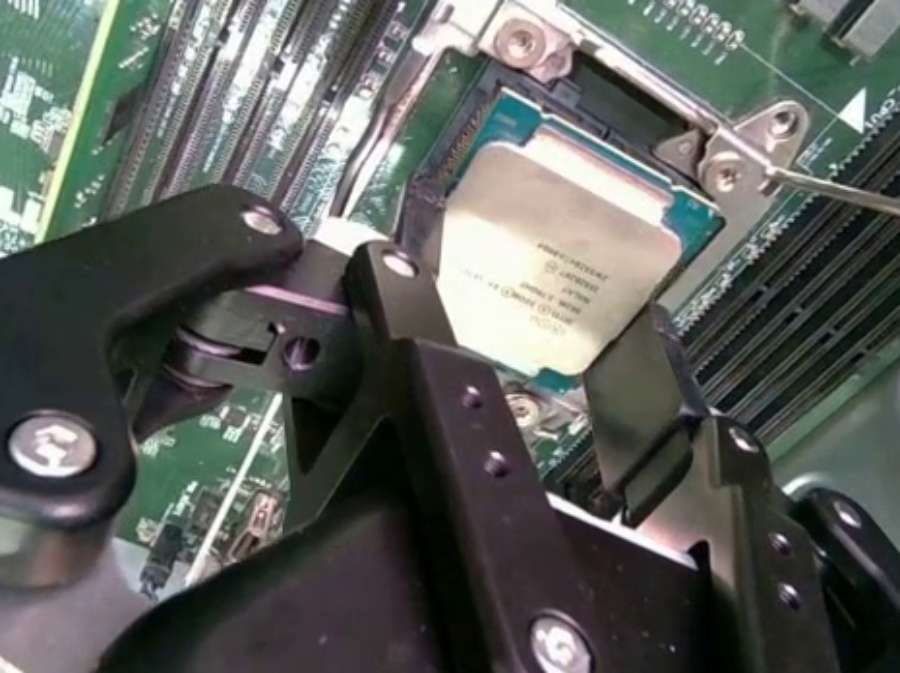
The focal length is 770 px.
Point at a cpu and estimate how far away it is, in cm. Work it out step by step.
Location: (571, 246)
Opposite edges: (450, 197), (643, 302)
Apparent span = √((643 - 450)² + (302 - 197)²) = 220 px
Actual span ≈ 4.4 cm
Depth = focal length × actual span / apparent span = 770 × 4.4 / 220 = 15.4 cm
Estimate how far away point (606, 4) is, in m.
0.132
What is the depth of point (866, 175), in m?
0.145
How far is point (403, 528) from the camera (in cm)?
7.3
